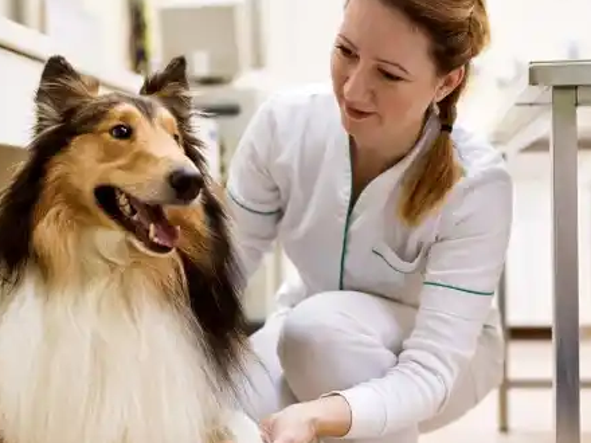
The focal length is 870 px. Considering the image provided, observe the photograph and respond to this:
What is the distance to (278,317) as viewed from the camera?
64.1 inches

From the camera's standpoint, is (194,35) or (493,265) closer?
(493,265)

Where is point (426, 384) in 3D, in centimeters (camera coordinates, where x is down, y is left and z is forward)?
(24, -19, 129)

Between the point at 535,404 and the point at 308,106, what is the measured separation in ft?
5.36

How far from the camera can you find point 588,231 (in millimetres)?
4363

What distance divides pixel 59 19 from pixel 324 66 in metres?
2.58

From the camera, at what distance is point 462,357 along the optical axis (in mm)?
1341

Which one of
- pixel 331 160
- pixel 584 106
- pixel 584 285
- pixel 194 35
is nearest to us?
pixel 584 106

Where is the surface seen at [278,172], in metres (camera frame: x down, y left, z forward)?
(-0.08, 0.03, 1.50)

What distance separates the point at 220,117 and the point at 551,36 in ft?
6.54

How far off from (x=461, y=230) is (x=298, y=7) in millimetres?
3437

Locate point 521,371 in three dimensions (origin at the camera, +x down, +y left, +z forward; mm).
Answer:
(569, -861, 3305)

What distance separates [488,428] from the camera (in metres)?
2.46

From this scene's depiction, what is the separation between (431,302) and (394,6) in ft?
1.47

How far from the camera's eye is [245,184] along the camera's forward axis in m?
1.53

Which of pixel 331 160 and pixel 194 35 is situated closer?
pixel 331 160

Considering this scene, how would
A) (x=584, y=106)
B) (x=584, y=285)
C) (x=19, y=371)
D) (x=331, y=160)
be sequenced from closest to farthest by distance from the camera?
(x=19, y=371), (x=584, y=106), (x=331, y=160), (x=584, y=285)

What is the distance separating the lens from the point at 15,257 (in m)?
0.99

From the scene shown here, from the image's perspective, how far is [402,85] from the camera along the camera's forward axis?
50.6 inches

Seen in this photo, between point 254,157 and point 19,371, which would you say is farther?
point 254,157

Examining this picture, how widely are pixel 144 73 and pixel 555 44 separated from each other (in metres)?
2.28

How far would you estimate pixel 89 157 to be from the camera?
1.00 m

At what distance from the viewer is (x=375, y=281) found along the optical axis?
149cm
